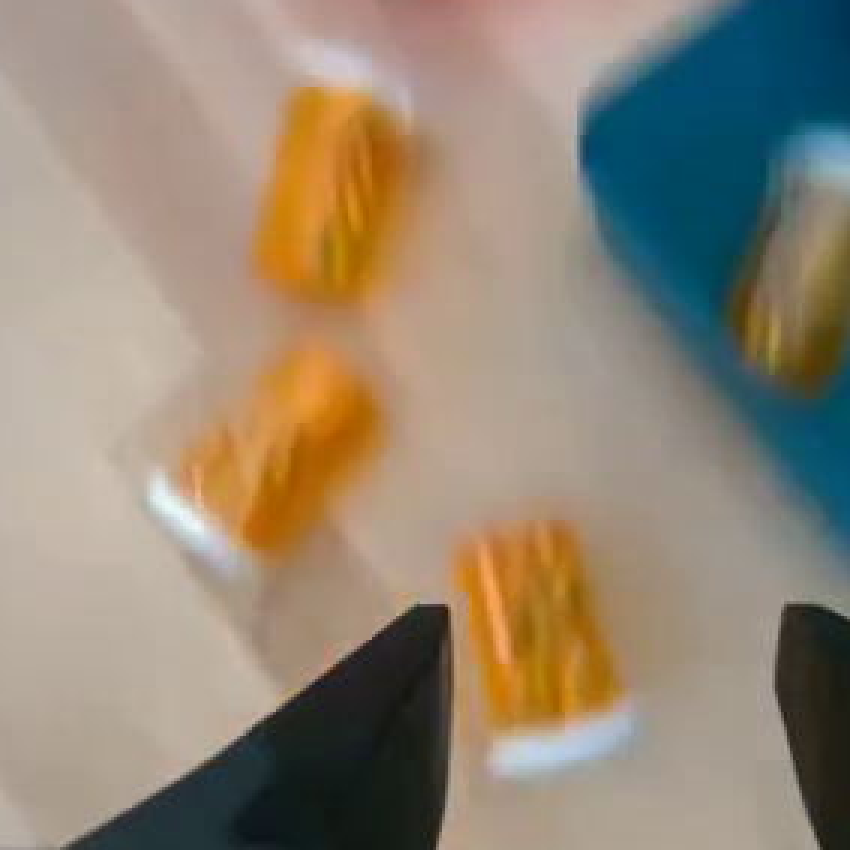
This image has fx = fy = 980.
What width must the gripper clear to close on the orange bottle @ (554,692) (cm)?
3.9 cm
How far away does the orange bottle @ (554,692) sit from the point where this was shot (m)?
0.294 m
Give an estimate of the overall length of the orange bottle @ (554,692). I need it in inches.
3.0 in
